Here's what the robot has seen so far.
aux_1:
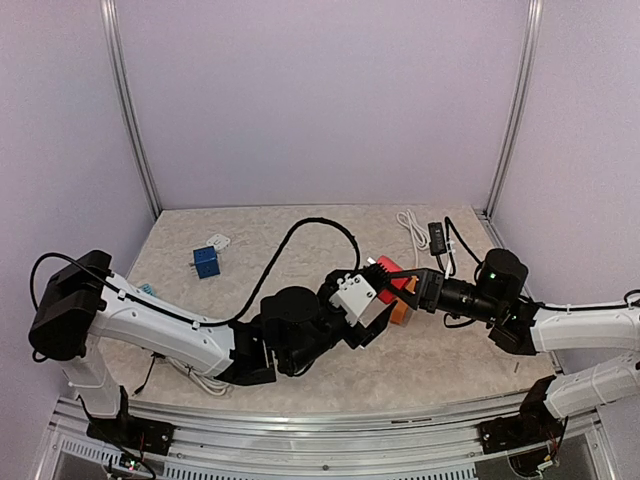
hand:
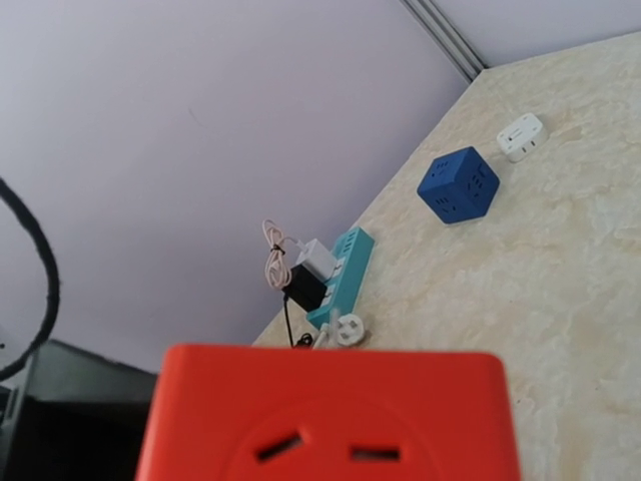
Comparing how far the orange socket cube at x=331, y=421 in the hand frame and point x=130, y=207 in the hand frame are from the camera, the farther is point x=130, y=207 in the hand frame.
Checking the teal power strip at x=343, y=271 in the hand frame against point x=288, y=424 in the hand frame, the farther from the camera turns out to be the teal power strip at x=343, y=271 in the hand frame.
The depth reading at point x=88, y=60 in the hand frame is 69.2 centimetres.
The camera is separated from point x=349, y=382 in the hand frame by 7.8 centimetres.
